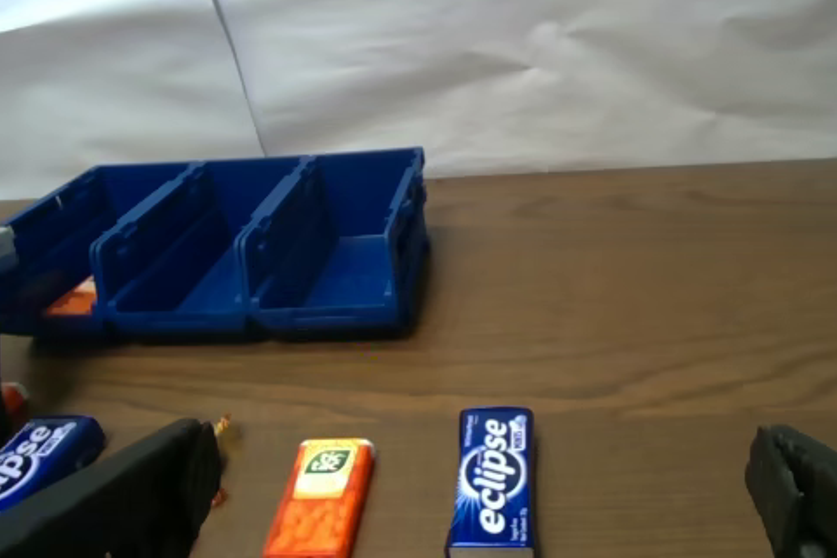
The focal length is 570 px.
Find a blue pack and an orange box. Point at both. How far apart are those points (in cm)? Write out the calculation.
Blue pack: at (495, 506), depth ≈ 24.2 cm
Orange box: at (312, 532), depth ≈ 25.4 cm
Difference across the image ≈ 8.3 cm
Depth difference = 25.4 - 24.2 = 1.2 cm
Distance = √(difference across the image² + depth difference²) = √(8.3² + 1.2²) = 8.4 cm
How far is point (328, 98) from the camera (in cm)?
57.6
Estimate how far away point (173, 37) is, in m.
0.55
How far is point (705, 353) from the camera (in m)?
0.36
